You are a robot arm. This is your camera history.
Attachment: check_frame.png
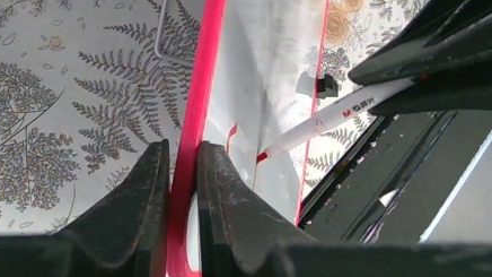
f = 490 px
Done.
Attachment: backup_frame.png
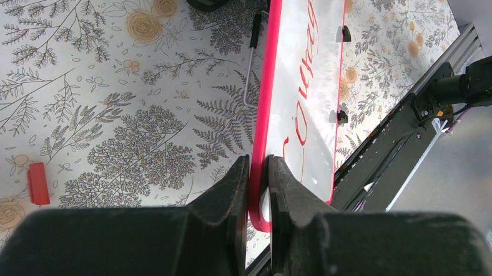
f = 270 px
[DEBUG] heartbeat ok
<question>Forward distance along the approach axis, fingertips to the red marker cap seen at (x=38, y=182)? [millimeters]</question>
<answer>45</answer>
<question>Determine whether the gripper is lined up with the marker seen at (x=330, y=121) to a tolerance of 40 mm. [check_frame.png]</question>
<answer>No</answer>
